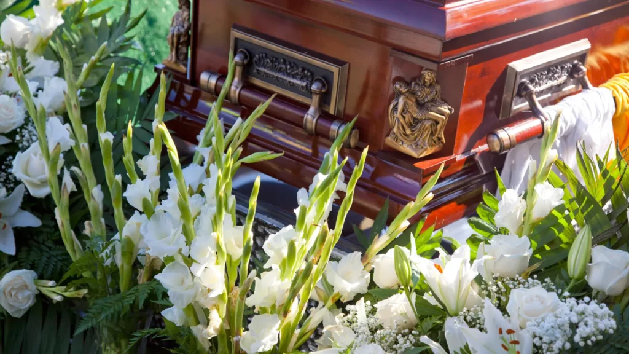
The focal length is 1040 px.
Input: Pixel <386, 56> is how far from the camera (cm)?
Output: Estimated at 186.5 centimetres.
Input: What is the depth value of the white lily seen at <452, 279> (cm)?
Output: Depth: 142.3 centimetres.
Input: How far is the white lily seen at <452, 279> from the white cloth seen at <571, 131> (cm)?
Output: Close to 78.2 centimetres.
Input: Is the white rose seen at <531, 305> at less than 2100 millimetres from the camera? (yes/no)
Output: Yes
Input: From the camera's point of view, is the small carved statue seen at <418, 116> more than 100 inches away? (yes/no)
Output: No
